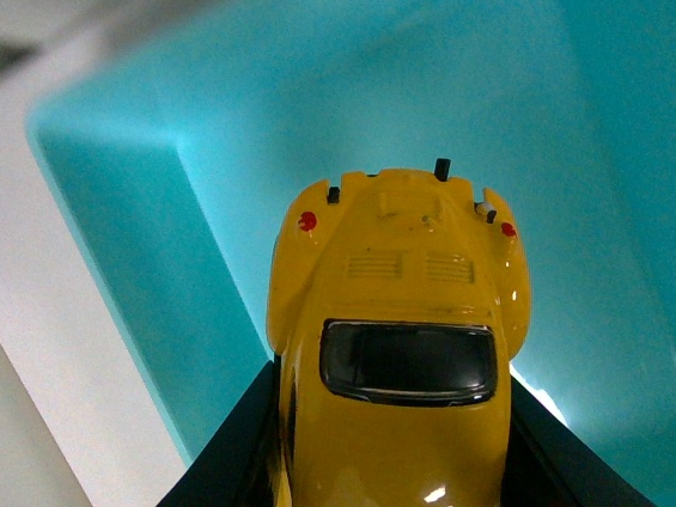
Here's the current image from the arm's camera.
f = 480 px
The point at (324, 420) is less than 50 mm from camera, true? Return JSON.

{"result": false}

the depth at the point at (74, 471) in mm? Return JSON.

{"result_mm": 349}

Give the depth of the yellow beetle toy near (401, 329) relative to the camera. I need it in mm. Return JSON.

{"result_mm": 69}

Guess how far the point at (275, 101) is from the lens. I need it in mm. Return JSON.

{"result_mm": 269}

